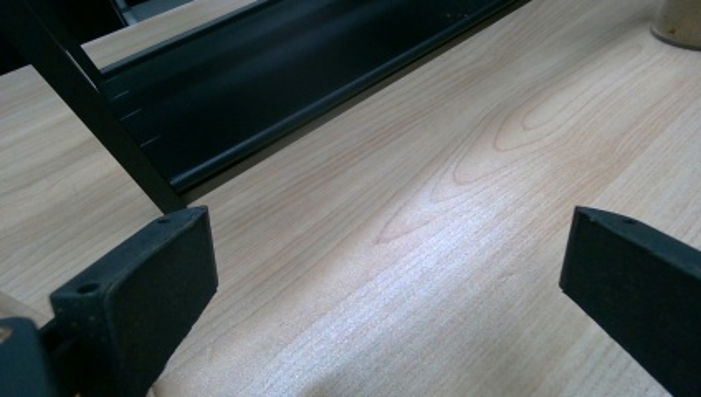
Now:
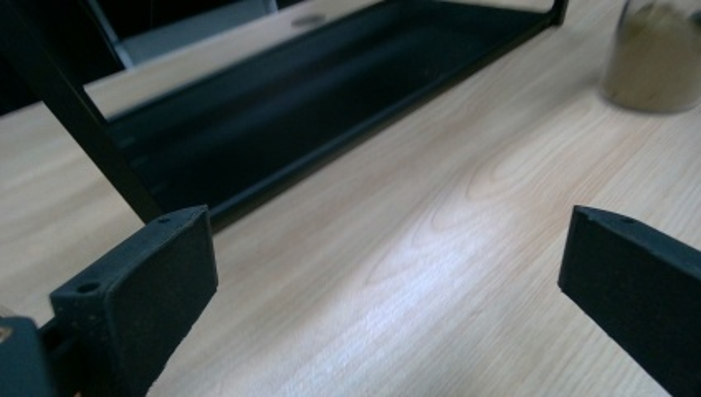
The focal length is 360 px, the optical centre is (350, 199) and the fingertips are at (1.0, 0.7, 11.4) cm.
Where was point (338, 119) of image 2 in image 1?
[349, 66]
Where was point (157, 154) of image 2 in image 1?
[152, 107]
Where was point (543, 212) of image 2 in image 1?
[585, 163]
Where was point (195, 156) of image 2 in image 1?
[192, 107]
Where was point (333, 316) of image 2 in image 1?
[339, 277]
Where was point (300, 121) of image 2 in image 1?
[307, 68]
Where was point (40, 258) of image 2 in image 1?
[28, 215]
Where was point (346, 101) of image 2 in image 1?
[358, 47]
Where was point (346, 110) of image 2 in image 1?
[358, 55]
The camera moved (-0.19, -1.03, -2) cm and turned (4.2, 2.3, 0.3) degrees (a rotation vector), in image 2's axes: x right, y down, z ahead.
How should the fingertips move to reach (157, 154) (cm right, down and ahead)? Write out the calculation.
In image 1: (152, 107)
Lens distortion: small
Without the rotation = (152, 107) rotated by (-4.2, -2.3, -0.3) degrees = (136, 134)
Parallax in x = 136 - 157 = -21 px
Pixels from centre = 136 - 350 = -214 px
Depth = (focal length × move right - pixels from centre × move ahead) / parallax = (360 × (-0.19) - (-214) × (-2)) / (-21) = (-68.4 - 428) / (-21) = -496.4 / (-21) = 23.6 cm
Right of the camera = (x - centre x) × depth / focal length = (157 - 350) × 23.6 / 360 = -12.7 cm
Down from the camera = (y - centre y) × depth / focal length = (154 - 199) × 23.6 / 360 = -3.0 cm
Offset = (right, down, depth) - fingertips = (-12.7, -3.0, 23.6) - (1.0, 0.7, 11.4) = (-13.7, -3.7, 12.2) cm
Would the fingertips close on that exact spot? no
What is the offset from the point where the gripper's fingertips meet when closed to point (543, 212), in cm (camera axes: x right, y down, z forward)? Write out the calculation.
In image 1: (585, 163)
Lens distortion: small
Without the rotation = (585, 163) rotated by (-4.2, -2.3, -0.3) degrees = (564, 189)
Parallax in y = 189 - 212 = -23 px
Pixels from centre = 189 - 199 = -10 px
Depth = (focal length × move down - pixels from centre × move ahead) / parallax = (360 × (-1.03) - (-10) × (-2)) / (-23) = (-370.8 - 20) / (-23) = -390.8 / (-23) = 17.0 cm
Right of the camera = (x - centre x) × depth / focal length = (543 - 350) × 17.0 / 360 = 9.1 cm
Down from the camera = (y - centre y) × depth / focal length = (212 - 199) × 17.0 / 360 = 0.6 cm
Offset = (right, down, depth) - fingertips = (9.1, 0.6, 17.0) - (1.0, 0.7, 11.4) = (8.1, -0.1, 5.6) cm
Would the fingertips close on that exact spot? no
